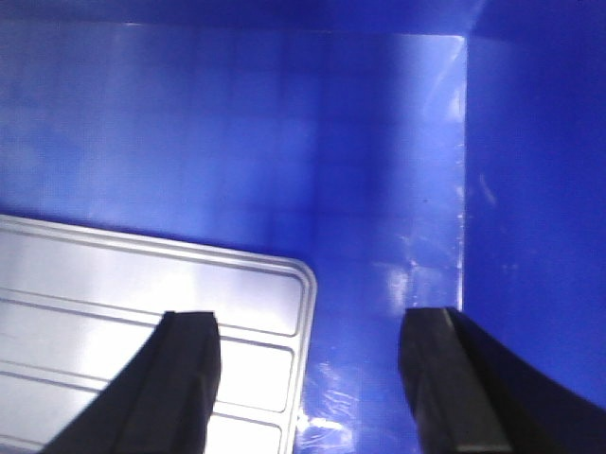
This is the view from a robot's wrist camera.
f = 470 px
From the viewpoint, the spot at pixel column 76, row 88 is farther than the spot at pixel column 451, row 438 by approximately 9.6 in.
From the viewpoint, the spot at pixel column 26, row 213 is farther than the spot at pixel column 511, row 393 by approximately 9.2 in.
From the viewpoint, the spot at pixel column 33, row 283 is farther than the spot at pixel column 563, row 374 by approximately 5.8 in.
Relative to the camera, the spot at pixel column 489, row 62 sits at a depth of 9.2 in.
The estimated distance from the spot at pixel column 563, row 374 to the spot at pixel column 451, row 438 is 3.7 in.
